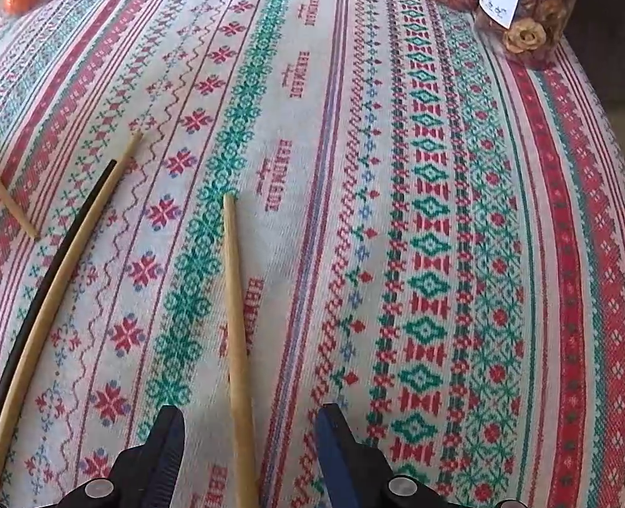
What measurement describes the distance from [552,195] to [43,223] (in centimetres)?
25.7

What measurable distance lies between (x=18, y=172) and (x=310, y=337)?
202mm

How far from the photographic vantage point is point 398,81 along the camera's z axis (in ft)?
0.637

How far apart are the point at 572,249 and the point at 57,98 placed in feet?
1.022

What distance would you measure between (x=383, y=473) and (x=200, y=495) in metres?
0.073

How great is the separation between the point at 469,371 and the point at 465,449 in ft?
0.094

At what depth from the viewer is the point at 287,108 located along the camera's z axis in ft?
0.611

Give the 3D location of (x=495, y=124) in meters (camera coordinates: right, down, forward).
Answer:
(0.099, -0.072, 0.182)

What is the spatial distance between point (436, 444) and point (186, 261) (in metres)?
0.120

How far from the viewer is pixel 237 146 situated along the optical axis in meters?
0.177

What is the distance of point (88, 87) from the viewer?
0.207 metres

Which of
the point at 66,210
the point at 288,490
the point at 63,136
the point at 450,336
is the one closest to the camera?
the point at 288,490

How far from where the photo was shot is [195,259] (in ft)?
0.497

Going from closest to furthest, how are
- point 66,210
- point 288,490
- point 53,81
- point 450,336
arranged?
point 288,490
point 450,336
point 66,210
point 53,81

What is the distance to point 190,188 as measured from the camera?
16.7cm

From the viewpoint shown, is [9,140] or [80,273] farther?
[9,140]

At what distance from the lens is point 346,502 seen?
7.6 centimetres

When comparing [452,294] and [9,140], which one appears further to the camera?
[9,140]

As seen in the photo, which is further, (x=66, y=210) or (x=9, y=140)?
(x=9, y=140)

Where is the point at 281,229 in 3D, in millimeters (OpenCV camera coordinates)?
(-13, -10, 156)

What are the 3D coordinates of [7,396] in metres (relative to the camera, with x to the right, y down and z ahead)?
(-0.134, 0.059, 0.121)

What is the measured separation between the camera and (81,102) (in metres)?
0.200

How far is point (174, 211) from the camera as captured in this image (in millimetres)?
162
